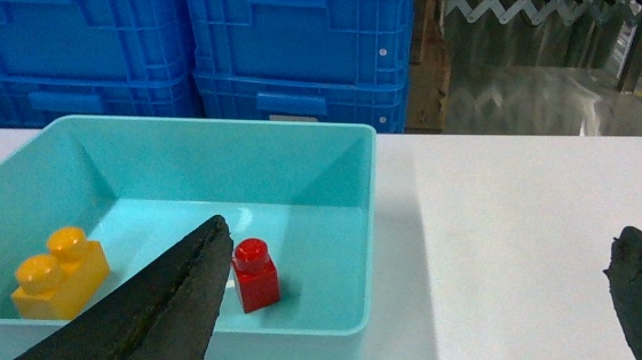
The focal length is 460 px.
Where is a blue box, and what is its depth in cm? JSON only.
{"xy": [286, 24], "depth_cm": 62.3}
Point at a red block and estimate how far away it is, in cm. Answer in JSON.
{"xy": [255, 271], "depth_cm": 35.8}
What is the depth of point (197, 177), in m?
0.476
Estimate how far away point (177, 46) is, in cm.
65.0
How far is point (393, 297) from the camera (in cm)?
39.6
